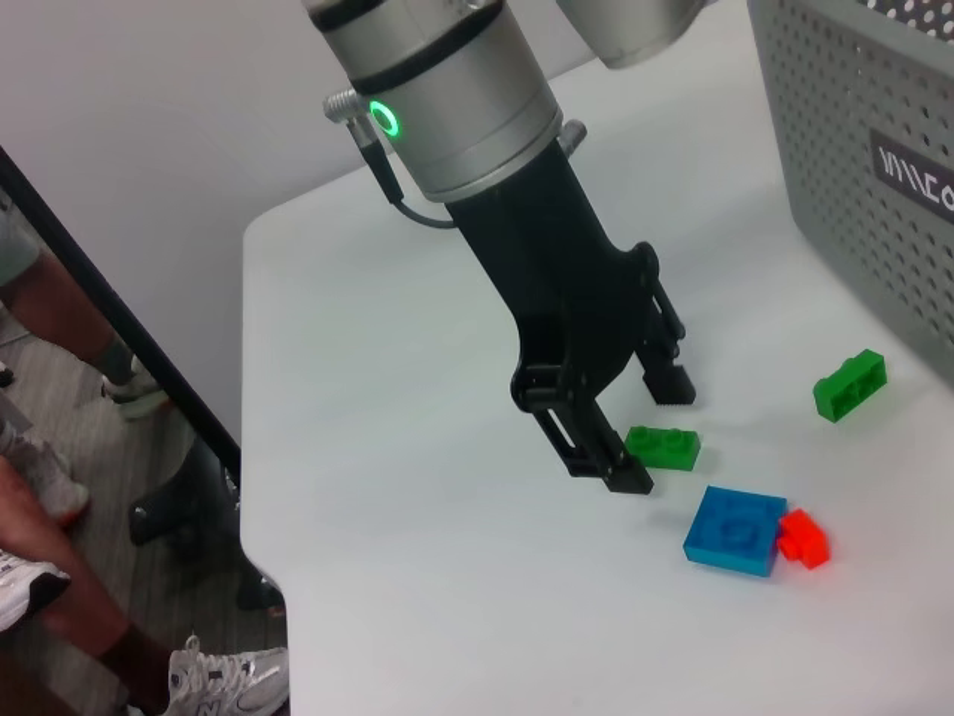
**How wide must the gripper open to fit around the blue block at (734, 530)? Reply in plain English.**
3.1 centimeters or so.

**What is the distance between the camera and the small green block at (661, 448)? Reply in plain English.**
Depth: 39.7 centimeters.

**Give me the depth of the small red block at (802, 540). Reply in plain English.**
Roughly 33.3 centimeters from the viewpoint.

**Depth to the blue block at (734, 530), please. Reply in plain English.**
Roughly 34.9 centimeters from the viewpoint.

